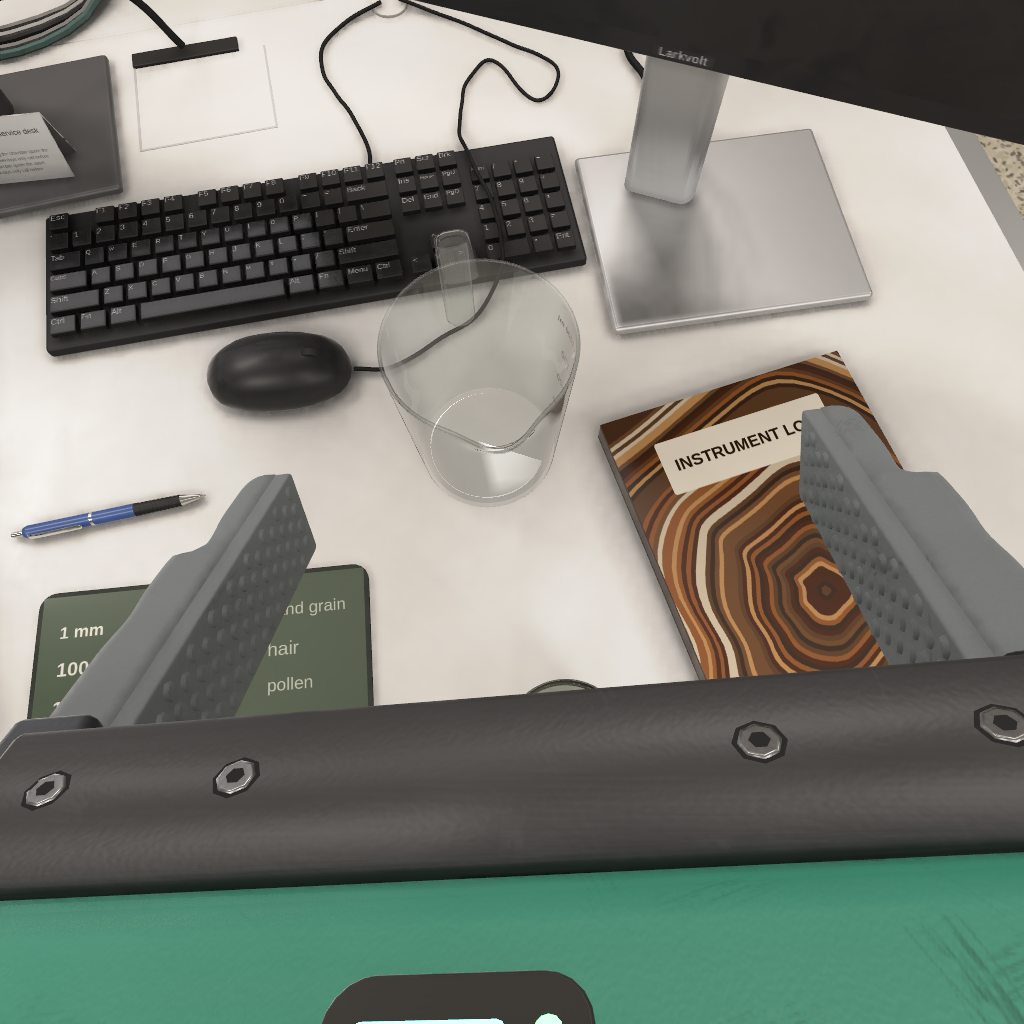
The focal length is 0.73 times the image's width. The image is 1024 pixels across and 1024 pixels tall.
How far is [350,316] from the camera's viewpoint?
2.057 ft

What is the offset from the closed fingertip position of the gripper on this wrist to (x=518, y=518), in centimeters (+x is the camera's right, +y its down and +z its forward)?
(-0.2, 1.1, 40.1)

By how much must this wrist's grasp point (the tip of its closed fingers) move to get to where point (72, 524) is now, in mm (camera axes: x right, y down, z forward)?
(-328, 15, 394)

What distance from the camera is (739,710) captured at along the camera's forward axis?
0.073m

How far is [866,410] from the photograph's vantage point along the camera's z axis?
1.871ft

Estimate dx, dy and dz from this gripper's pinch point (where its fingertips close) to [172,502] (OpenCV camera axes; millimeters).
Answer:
(-257, -1, 399)

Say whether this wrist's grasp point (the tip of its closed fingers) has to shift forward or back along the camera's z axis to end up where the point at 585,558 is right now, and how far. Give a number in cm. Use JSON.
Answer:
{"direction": "forward", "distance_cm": 39.0}

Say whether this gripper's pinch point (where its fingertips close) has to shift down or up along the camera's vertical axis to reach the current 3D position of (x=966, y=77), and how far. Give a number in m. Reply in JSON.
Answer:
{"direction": "up", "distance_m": 0.242}

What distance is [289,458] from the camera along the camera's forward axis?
0.584m

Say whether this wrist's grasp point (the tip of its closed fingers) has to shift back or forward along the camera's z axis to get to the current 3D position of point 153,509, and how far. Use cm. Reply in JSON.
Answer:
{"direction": "forward", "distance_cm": 39.9}

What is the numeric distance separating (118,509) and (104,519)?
0.012 m

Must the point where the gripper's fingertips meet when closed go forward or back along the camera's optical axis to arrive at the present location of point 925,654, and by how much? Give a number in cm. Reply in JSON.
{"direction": "back", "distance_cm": 6.2}

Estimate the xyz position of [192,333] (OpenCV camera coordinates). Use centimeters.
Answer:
(-26.1, -14.6, 62.3)

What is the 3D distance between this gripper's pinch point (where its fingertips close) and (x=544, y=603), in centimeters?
38.6

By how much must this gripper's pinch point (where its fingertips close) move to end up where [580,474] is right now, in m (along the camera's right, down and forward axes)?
(0.045, -0.022, 0.413)

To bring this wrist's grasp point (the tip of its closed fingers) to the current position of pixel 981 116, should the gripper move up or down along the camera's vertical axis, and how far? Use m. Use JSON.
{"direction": "up", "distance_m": 0.229}

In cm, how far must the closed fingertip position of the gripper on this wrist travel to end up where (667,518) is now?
39.3

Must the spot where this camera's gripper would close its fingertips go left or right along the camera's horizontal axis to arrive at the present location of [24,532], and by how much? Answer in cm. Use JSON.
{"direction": "left", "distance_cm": 36.1}

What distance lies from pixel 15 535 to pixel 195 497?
0.431ft
